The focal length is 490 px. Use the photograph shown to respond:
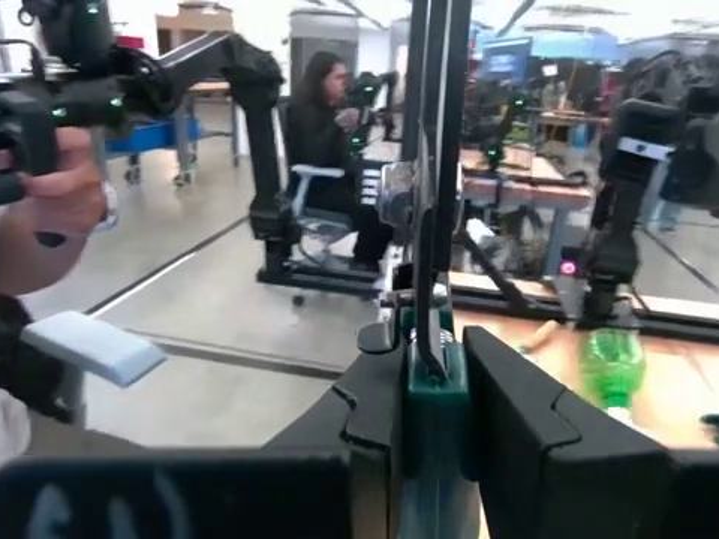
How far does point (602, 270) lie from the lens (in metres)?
0.804

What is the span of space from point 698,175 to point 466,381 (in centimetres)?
33.0

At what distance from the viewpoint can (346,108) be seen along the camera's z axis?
2.492m

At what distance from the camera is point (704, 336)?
31.94 inches

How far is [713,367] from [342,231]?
6.976 feet

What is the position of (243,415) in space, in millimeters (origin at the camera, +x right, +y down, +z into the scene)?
(-436, 553, 1879)

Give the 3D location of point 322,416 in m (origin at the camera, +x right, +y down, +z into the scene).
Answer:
(-0.005, 0.020, 0.066)

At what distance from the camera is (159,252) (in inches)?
136.19

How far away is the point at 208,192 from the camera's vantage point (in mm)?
4964

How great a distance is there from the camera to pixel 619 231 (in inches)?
30.37

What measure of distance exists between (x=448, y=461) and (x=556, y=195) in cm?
212.8

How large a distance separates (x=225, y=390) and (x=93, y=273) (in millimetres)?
1551

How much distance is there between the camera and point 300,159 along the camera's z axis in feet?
8.493

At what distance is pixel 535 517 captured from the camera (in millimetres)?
63

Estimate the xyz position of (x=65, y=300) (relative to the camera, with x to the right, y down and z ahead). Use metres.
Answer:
(-1.584, 0.166, 2.722)

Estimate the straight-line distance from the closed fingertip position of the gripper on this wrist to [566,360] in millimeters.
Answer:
713

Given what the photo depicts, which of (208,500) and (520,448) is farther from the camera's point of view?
(520,448)

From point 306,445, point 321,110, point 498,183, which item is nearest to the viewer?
point 306,445

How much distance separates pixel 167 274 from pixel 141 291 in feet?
0.886

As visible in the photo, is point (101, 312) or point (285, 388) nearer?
point (285, 388)

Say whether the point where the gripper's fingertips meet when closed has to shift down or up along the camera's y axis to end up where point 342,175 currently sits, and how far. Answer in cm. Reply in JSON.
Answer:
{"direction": "up", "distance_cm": 49.7}

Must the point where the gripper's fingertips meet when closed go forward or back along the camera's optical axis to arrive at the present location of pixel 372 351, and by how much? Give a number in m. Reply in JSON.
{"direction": "back", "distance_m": 0.018}

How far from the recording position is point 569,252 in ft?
7.603

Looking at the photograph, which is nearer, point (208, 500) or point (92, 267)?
point (208, 500)

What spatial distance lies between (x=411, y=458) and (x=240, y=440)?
1.804 metres

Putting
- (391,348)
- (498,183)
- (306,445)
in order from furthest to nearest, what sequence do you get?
(498,183)
(391,348)
(306,445)

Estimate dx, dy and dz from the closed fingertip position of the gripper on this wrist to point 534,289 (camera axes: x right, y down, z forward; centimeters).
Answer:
(33.9, 2.3, 86.3)
